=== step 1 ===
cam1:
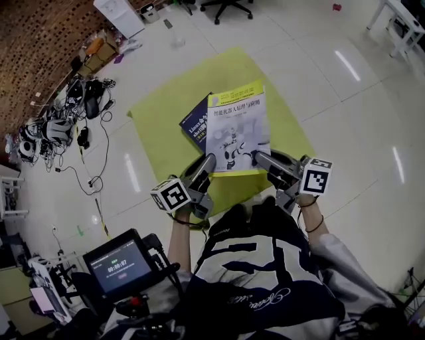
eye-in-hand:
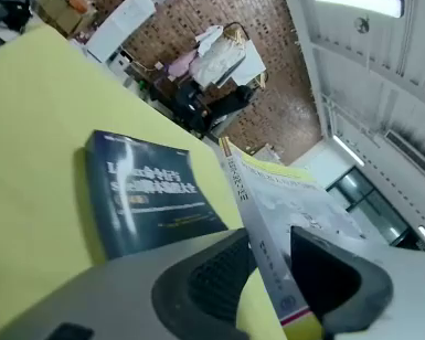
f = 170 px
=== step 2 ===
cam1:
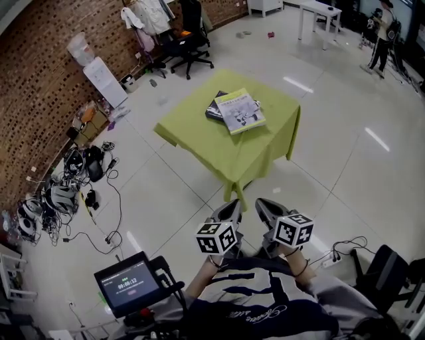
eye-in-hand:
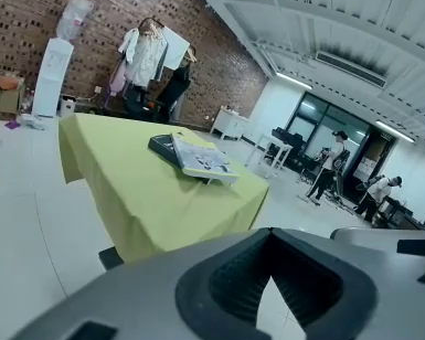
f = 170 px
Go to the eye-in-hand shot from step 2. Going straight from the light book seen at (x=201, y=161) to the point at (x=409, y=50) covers 2.75 metres.
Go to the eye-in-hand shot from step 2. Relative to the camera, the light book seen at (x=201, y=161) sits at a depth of 0.56 metres.
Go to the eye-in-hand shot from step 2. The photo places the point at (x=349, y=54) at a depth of 1.97 metres.
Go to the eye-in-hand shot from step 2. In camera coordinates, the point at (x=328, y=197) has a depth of 3.68 metres.
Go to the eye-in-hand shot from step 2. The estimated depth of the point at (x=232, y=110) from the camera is 4.83 metres.
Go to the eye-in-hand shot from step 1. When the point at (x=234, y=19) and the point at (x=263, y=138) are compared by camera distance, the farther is the point at (x=263, y=138).
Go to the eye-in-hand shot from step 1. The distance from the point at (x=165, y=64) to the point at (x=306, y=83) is 2.82 metres.
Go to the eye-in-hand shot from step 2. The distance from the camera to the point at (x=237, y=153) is 3.91 metres.
